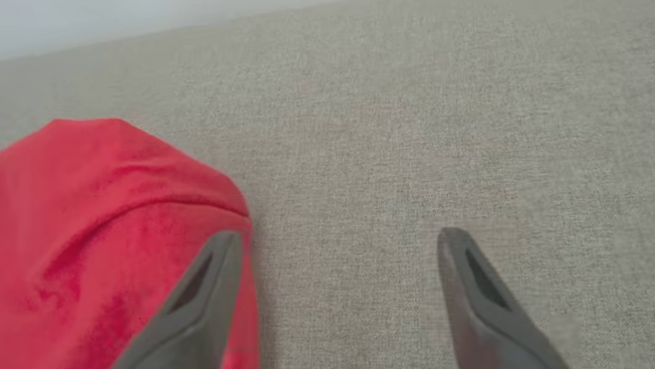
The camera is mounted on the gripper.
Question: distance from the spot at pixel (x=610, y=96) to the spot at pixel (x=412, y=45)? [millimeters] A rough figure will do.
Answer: Estimated: 121 millimeters.

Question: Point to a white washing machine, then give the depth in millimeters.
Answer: I can't spot any white washing machine.

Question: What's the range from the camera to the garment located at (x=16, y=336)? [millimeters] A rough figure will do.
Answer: The garment located at (x=16, y=336) sits about 188 millimeters away.

